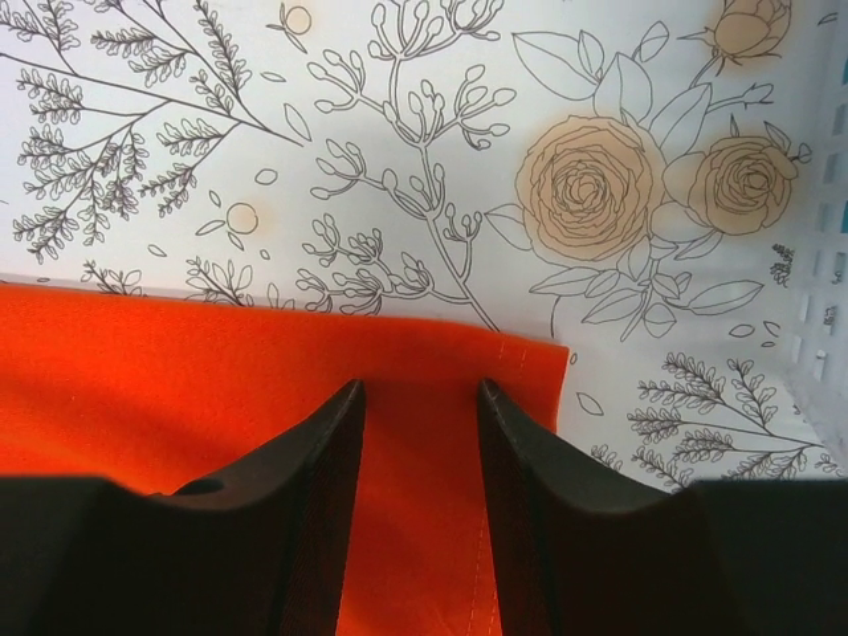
Where in the image can you see a stitched hem? Don't guess: give skip if it isn't shown. Answer: 517,365
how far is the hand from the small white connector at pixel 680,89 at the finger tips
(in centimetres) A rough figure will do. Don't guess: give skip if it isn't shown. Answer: skip
